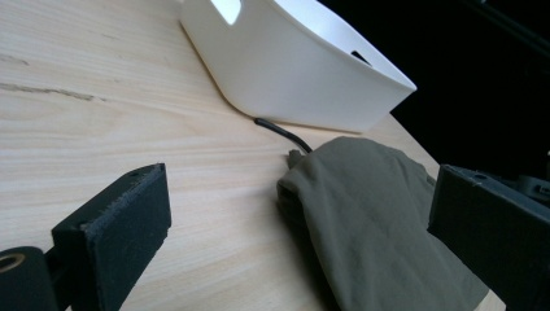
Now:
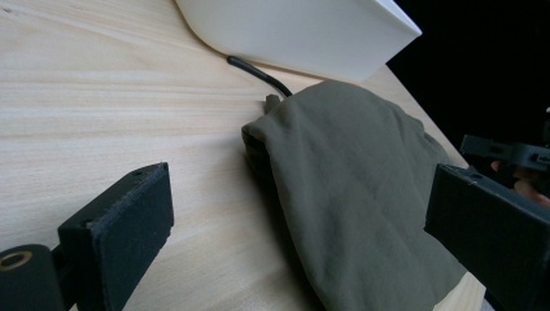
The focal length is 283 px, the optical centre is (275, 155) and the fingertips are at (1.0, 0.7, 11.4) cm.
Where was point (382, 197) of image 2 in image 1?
[393, 235]
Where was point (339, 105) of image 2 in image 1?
[351, 158]
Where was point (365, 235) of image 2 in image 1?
[382, 267]
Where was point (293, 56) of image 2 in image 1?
[309, 115]
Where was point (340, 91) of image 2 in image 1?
[351, 145]
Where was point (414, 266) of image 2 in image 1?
[427, 295]
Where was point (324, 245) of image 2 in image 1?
[350, 276]
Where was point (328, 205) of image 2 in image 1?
[350, 243]
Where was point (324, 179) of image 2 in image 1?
[345, 221]
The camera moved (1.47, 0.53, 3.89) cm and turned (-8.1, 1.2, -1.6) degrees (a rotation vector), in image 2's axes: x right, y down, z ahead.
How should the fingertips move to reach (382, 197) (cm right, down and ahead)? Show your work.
In image 1: (393, 235)
Lens distortion: small
Without the rotation = (393, 235) rotated by (8.1, -1.2, 1.6) degrees = (381, 196)
Parallax in x = 381 - 382 = -1 px, too small to triangulate
Depth by eye ≈ 16.4 cm
Right of the camera = (x - centre x) · depth / focal length = (382 - 275) · 16.4 / 283 = 6.2 cm
Down from the camera = (y - centre y) · depth / focal length = (197 - 155) · 16.4 / 283 = 2.4 cm
Offset = (right, down, depth) - fingertips = (6.2, 2.4, 16.4) - (1.0, 0.7, 11.4) = (5.2, 1.7, 5.0) cm
Between the fingers? no
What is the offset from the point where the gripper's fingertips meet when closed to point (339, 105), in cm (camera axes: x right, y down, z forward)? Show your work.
In image 1: (351, 158)
Lens distortion: small
Without the rotation = (351, 158) rotated by (8.1, -1.2, 1.6) degrees = (346, 120)
Parallax in y = 120 - 105 = 15 px
Pixels from centre = 120 - 155 = -35 px
Depth = (focal length · move down - pixels from centre · move ahead) / parallax = (283 · 0.53 - (-35) · 3.89) / 15 = (149.99 - (-136.15)) / 15 = 286.14 / 15 = 19.1 cm
Right of the camera = (x - centre x) · depth / focal length = (339 - 275) · 19.1 / 283 = 4.3 cm
Down from the camera = (y - centre y) · depth / focal length = (105 - 155) · 19.1 / 283 = -3.4 cm
Offset = (right, down, depth) - fingertips = (4.3, -3.4, 19.1) - (1.0, 0.7, 11.4) = (3.3, -4.1, 7.7) cm
Between the fingers? no
